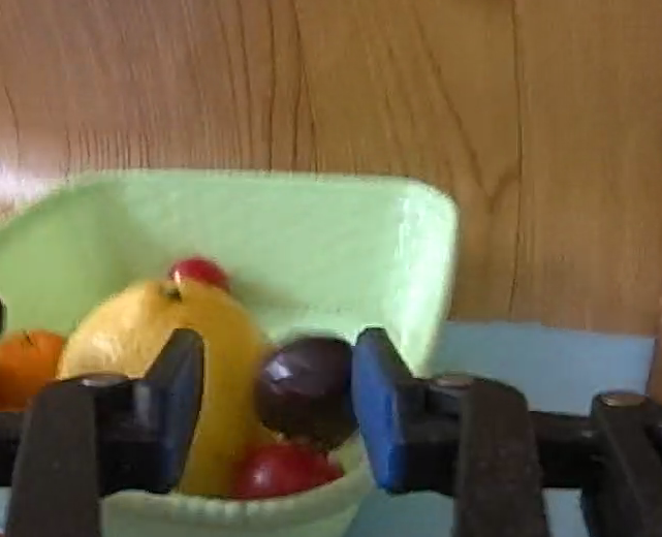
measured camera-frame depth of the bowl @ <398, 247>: 290 mm
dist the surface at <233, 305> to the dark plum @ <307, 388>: 51 mm
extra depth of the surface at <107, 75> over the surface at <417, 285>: 89 mm
